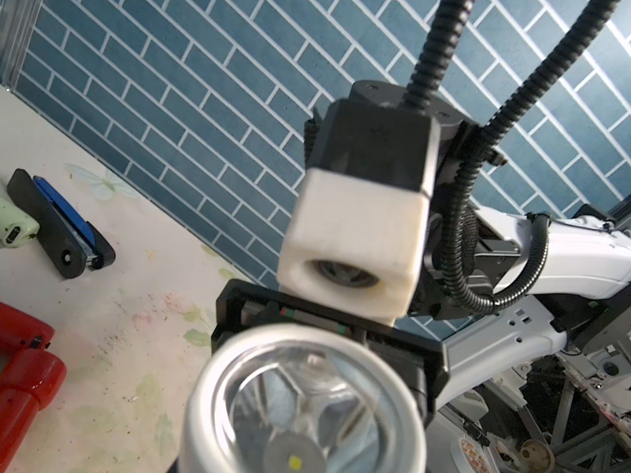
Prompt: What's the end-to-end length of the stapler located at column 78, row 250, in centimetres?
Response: It comes to about 14.8 centimetres.

